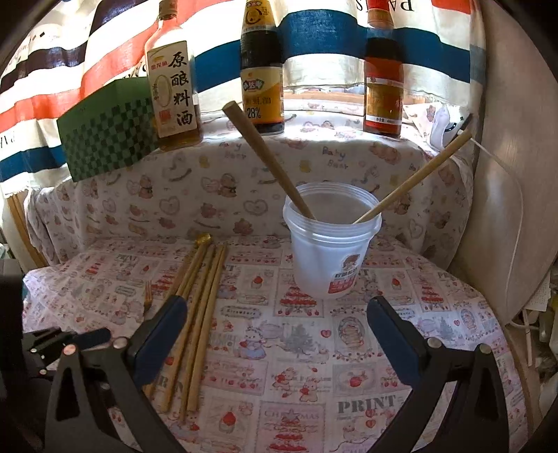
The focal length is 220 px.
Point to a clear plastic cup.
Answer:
(327, 251)

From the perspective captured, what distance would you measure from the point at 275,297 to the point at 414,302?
168 millimetres

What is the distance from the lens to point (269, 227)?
1.043 ft

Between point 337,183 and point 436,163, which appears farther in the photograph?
point 337,183

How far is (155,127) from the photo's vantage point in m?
0.245

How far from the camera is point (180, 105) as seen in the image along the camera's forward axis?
0.748 feet

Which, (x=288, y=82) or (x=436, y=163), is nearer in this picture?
(x=436, y=163)

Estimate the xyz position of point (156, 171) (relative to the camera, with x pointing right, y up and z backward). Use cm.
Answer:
(-17.4, 9.1, -26.3)

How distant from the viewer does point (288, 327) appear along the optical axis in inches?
7.92

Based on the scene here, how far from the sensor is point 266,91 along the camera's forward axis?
233mm

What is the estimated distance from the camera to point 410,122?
12.08 inches

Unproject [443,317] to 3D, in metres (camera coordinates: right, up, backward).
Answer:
(0.198, -0.098, -0.183)

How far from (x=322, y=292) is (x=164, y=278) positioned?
206mm

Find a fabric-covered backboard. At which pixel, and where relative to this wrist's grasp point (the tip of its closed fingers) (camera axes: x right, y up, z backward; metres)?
(210, 187), offset (-0.094, 0.102, -0.152)

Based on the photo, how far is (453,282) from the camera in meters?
0.229

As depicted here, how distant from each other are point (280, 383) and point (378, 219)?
168 mm

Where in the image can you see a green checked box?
(107, 136)

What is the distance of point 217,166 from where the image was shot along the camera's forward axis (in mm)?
262

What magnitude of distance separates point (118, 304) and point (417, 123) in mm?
555

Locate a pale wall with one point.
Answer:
[503, 176]

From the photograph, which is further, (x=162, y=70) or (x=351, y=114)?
(x=351, y=114)
